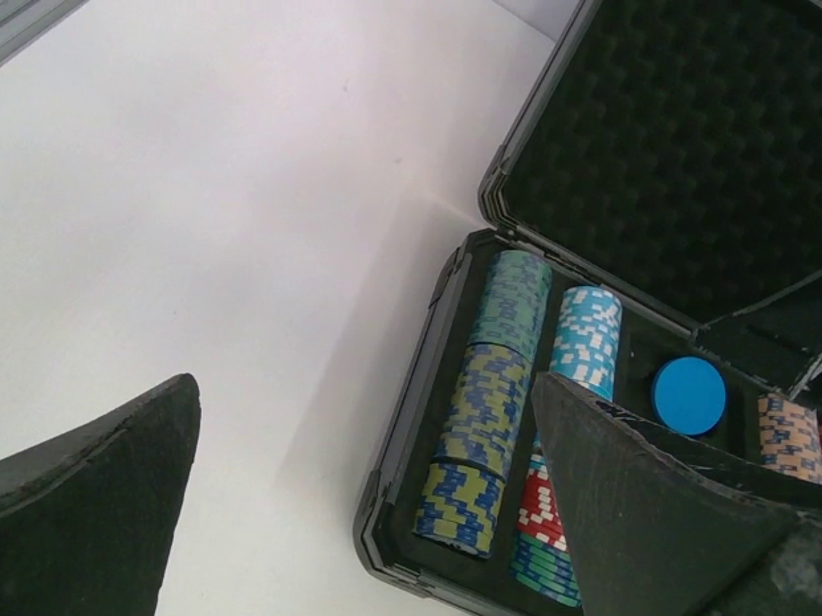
How far is the blue round button at (687,394) from where the picture was taken? (in cm) Number only.
36.7
Figure out whether the blue round button at (687,394) lies left or right of the hand.
right
